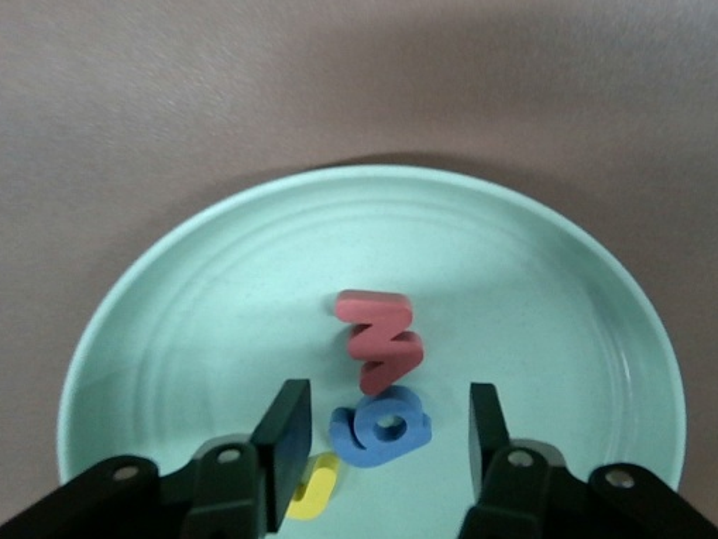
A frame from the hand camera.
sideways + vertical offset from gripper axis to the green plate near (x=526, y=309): right by 4.6 cm, up by 2.9 cm
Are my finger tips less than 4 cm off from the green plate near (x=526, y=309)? nope
